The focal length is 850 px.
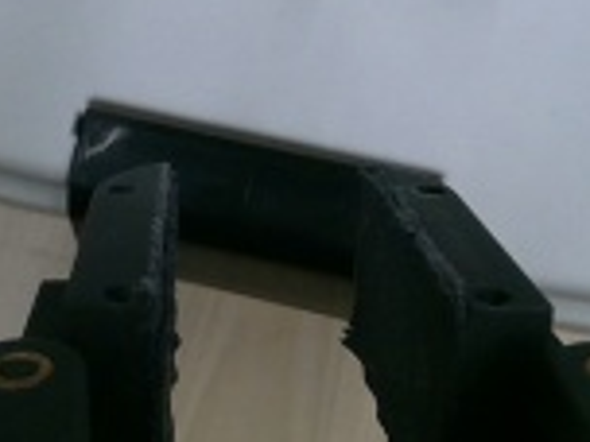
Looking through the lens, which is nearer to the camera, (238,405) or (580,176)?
(580,176)

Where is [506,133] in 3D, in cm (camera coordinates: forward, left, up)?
(16.0, -3.8, 1.6)

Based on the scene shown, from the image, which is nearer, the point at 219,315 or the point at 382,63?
the point at 382,63

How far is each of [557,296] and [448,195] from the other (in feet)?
0.21

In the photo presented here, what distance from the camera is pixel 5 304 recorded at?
29.7cm

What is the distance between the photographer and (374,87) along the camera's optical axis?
16.1 centimetres

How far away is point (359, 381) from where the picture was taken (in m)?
0.30

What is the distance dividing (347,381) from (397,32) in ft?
0.54

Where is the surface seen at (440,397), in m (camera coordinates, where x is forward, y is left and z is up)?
(0.083, -0.013, -0.017)

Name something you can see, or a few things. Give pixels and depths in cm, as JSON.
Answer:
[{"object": "white lid", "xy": [580, 5], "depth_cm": 16.3}, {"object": "black latch", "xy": [254, 203], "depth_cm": 15.9}]

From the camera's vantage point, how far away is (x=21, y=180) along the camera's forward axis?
0.16 meters

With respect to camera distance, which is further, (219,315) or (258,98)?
(219,315)

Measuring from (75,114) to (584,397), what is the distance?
11.4 centimetres

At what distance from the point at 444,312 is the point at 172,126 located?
0.294 feet

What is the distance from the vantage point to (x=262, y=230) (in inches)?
6.28

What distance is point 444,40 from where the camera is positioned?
6.36 inches

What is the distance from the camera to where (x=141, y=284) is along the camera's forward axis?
8.0cm

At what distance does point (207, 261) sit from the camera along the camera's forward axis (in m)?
0.17
